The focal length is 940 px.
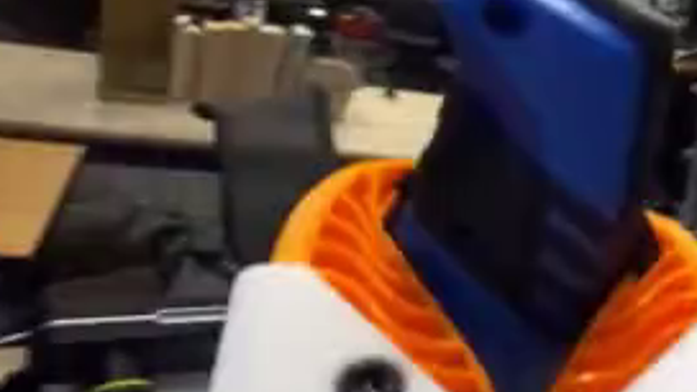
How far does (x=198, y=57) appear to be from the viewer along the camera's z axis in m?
2.411

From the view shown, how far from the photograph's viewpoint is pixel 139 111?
2361mm

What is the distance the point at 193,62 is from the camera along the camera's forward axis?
2.427 meters

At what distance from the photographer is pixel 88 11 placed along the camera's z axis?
4.808 meters

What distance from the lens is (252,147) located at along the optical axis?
1.696 meters

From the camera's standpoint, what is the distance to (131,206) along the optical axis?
3.551 meters

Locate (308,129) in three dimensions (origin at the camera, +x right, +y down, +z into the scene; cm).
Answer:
(-7.5, -13.4, 190.5)

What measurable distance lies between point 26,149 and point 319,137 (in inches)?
21.20

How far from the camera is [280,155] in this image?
1.740 metres

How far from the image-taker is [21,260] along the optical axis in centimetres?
139.5

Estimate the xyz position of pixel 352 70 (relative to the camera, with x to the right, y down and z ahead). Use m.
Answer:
(0.013, -0.353, 2.646)

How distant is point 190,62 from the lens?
243.6cm

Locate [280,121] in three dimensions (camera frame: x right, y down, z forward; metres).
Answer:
(-0.126, -0.145, 1.847)
